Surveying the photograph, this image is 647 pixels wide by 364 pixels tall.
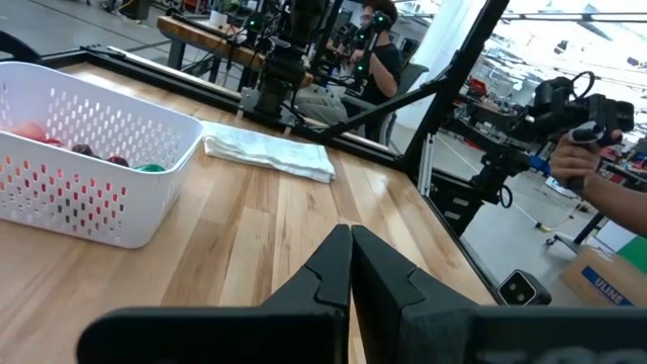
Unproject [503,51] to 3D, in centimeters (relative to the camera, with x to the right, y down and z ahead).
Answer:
(246.6, -185.2, 449.1)

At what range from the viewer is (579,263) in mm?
2792

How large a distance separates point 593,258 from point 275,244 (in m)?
3.318

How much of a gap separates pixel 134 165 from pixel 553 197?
5647mm

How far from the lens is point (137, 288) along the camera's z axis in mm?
254

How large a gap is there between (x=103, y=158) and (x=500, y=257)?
9.966 feet

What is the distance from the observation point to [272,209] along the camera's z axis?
1.404ft

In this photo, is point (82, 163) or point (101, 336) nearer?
point (101, 336)

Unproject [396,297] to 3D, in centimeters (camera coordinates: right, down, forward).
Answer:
(1.3, 2.1, 6.1)

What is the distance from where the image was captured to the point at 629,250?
2834mm

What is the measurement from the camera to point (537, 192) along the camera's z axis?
478.5 cm

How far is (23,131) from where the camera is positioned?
1.078 feet

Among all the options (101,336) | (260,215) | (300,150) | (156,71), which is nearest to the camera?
(101,336)

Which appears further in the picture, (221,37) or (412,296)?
(221,37)

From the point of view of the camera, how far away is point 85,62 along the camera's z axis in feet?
2.069

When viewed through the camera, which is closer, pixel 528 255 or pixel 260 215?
pixel 260 215

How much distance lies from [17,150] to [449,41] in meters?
4.559

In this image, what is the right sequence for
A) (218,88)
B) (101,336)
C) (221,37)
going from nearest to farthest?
(101,336) → (218,88) → (221,37)

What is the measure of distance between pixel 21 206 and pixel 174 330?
30.7 cm

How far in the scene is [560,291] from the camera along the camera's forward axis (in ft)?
8.694

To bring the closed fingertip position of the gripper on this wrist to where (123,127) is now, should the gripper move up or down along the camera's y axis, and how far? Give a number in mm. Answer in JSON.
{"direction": "up", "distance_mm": 83}

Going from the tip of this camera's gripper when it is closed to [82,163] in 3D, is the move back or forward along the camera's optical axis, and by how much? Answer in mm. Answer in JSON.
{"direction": "forward", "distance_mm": 121}

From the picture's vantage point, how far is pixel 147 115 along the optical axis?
0.360 m

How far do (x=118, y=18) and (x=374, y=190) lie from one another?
549.2 cm

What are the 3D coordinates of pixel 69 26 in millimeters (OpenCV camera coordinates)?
(-2782, -1716, 3514)

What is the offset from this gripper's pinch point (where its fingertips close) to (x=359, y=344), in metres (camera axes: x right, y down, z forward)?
(0.020, 0.123, 0.182)

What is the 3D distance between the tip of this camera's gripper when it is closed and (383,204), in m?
0.486
